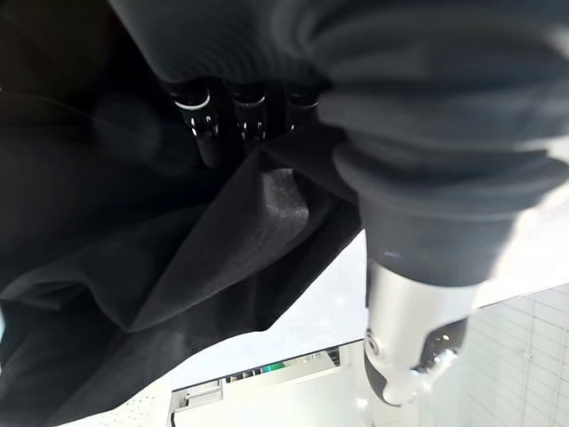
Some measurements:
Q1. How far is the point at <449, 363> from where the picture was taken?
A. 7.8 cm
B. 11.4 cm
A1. A

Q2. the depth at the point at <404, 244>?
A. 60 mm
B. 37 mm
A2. A

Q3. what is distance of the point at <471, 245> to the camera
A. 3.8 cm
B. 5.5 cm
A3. B

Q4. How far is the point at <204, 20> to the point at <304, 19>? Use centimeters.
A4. 2.3 cm

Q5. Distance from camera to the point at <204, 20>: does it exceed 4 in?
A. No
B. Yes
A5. A

